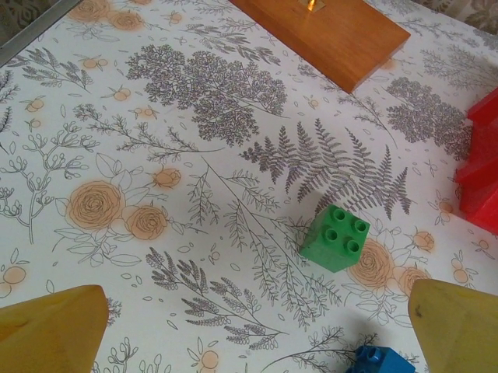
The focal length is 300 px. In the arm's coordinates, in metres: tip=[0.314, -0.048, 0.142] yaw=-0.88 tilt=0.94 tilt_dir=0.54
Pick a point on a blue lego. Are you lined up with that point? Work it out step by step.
Blue lego: pixel (374, 359)
Going straight down, the gripper lands at: (219, 322)
Error right in the picture ≈ 0.094 m
Error up in the picture ≈ -0.023 m
Picture right, in the arm's axes = (cos(yaw), sin(yaw)) = (cos(-0.88), sin(-0.88)) = (0.637, -0.771)
Picture up, in the arm's axes = (-sin(yaw), cos(yaw)) = (0.771, 0.637)
Move = error right × picture right + error up × picture up = 0.094 × (0.637, -0.771) + (-0.023) × (0.771, 0.637) = (0.042, -0.087) m
Goal = tip + move = (0.314, -0.048) + (0.042, -0.087) = (0.356, -0.135) m
Length of the move = √(0.042² + (-0.087)²) = 0.097 m
Lined up (within 0.02 m)? 0.097 ≥ 0.02, so no
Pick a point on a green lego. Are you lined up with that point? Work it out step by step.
Green lego: pixel (334, 241)
Going straight down, the gripper lands at: (219, 322)
Error right in the picture ≈ 0.069 m
Error up in the picture ≈ 0.046 m
Picture right, in the arm's axes = (cos(yaw), sin(yaw)) = (cos(-0.88), sin(-0.88)) = (0.637, -0.771)
Picture up, in the arm's axes = (-sin(yaw), cos(yaw)) = (0.771, 0.637)
Move = error right × picture right + error up × picture up = 0.069 × (0.637, -0.771) + 0.046 × (0.771, 0.637) = (0.079, -0.024) m
Goal = tip + move = (0.314, -0.048) + (0.079, -0.024) = (0.393, -0.072) m
Length of the move = √(0.079² + (-0.024)²) = 0.083 m
Lined up (within 0.02 m)? 0.083 ≥ 0.02, so no
